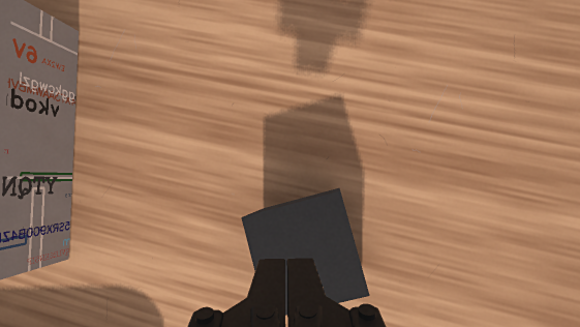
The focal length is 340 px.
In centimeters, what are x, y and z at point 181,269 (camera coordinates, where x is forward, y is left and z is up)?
(21.9, 7.0, -6.8)

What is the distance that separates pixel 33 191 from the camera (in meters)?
0.202

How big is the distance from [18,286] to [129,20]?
0.197 meters

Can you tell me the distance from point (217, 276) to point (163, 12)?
0.179 m

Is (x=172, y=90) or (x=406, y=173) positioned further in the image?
(x=172, y=90)

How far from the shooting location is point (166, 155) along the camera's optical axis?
224 mm

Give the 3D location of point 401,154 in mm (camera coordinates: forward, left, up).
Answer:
(203, -68, 5)

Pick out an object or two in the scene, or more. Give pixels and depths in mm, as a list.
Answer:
- block [312,238]: 159 mm

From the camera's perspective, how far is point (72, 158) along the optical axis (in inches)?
9.13

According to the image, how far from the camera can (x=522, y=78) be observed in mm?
195

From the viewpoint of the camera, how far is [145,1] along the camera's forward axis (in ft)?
0.757

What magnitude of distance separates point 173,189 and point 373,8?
17.3 cm

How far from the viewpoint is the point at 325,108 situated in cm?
21.0

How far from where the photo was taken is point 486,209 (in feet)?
0.639

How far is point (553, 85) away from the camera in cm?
19.2

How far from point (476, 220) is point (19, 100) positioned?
27.1cm

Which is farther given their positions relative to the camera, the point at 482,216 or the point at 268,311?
the point at 482,216
